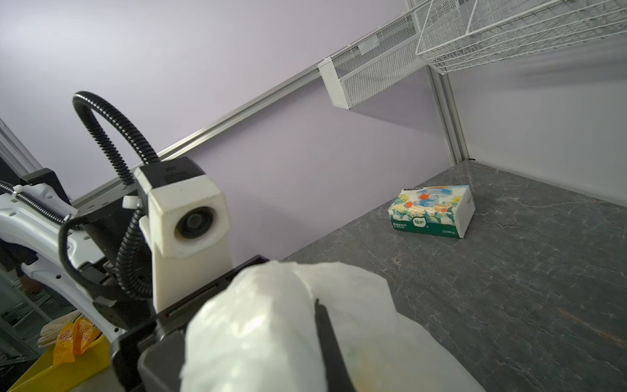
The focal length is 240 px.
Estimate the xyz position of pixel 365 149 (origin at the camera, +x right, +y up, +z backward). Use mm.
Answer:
(146, 123, -657)

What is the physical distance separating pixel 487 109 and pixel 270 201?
0.57 meters

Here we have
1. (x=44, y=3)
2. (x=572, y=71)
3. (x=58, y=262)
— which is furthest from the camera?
(x=44, y=3)

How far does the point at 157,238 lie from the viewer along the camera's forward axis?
11.2 centimetres

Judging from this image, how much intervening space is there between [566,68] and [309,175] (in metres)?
0.52

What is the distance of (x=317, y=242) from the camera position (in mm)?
677

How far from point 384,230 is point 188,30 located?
2.110ft

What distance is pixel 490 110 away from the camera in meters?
0.54

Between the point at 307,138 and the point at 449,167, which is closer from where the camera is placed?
the point at 307,138

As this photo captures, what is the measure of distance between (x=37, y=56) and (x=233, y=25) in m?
0.44

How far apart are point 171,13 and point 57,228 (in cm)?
49.4

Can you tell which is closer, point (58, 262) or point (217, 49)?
point (58, 262)

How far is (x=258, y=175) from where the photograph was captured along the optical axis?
642 mm

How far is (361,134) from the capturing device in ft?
2.12

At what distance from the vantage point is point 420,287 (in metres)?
0.41

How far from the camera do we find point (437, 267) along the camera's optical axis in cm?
42.7

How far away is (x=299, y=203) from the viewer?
67.5 centimetres

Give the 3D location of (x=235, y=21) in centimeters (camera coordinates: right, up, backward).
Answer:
(-18.6, 38.9, -54.0)

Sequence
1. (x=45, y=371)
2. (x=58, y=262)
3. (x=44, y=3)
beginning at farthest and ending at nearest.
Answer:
(x=45, y=371), (x=44, y=3), (x=58, y=262)

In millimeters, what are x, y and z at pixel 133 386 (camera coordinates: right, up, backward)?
(-50, -49, -67)

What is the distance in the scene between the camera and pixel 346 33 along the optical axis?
1.900ft

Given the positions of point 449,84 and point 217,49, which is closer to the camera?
point 217,49

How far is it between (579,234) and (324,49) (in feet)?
1.92
